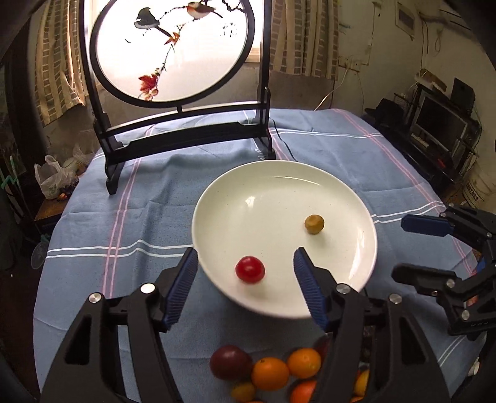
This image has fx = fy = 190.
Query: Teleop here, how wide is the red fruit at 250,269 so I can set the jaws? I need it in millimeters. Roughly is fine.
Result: 32
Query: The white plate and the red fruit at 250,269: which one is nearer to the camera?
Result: red fruit
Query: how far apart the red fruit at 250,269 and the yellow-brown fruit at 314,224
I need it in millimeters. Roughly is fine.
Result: 110
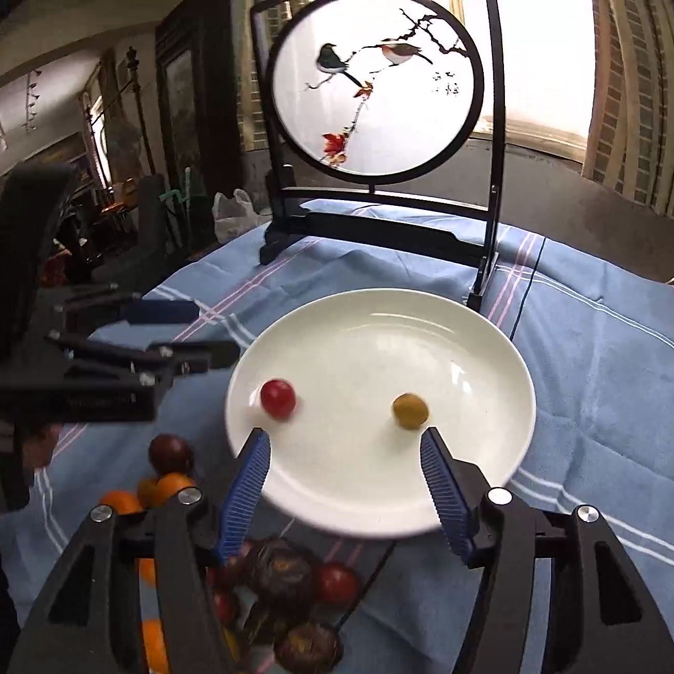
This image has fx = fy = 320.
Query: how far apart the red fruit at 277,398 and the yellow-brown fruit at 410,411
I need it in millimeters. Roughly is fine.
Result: 105
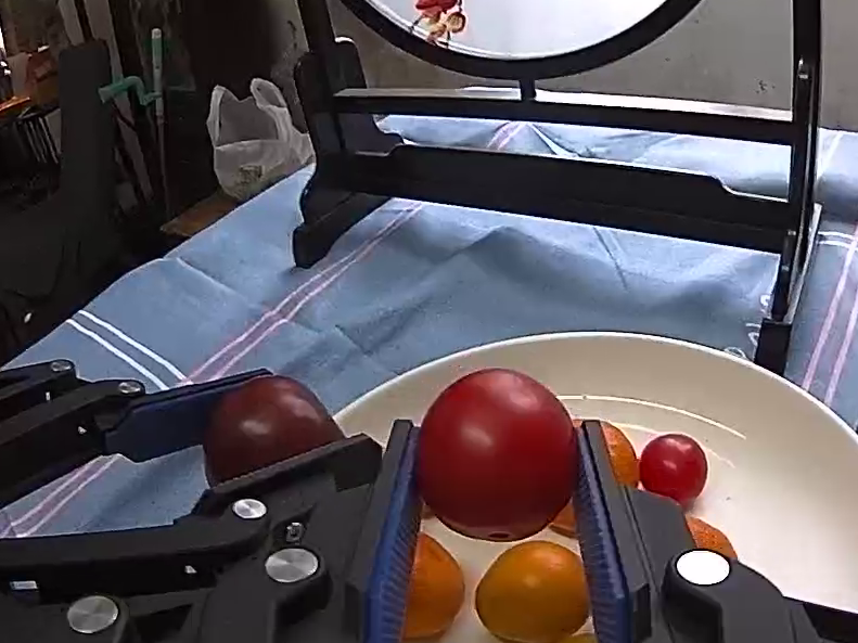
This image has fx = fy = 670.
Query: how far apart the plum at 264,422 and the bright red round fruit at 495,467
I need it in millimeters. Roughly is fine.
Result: 83
